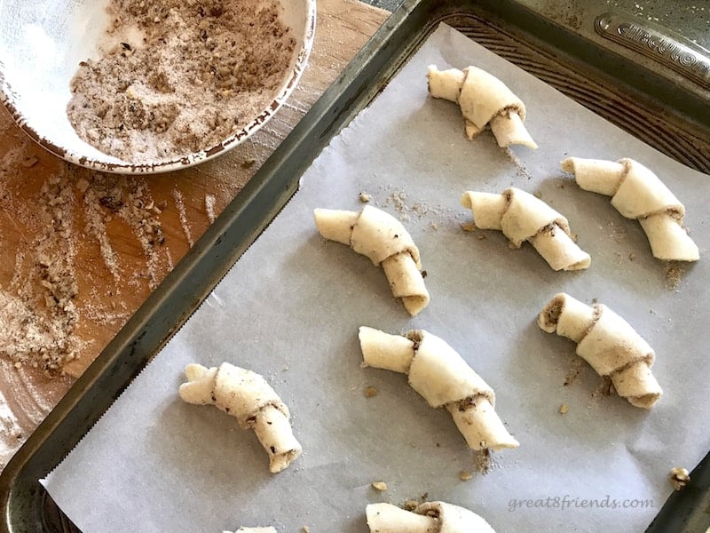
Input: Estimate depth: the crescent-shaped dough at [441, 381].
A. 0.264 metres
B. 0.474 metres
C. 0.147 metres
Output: B
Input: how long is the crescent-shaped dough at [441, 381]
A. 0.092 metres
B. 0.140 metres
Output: A
